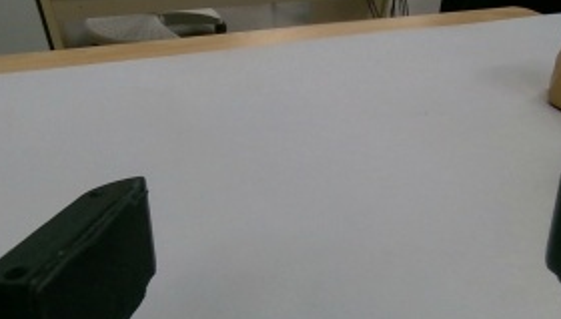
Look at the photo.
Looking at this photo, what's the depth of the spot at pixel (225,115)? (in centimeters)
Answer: 34.3 centimeters
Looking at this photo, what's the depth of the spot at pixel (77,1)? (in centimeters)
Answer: 130.6 centimeters
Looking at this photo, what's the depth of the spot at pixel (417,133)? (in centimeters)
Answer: 33.1 centimeters
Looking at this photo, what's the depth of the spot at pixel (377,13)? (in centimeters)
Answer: 166.6 centimeters
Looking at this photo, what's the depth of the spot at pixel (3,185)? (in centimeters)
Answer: 26.8 centimeters
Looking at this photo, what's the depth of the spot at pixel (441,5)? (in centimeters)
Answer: 153.1 centimeters
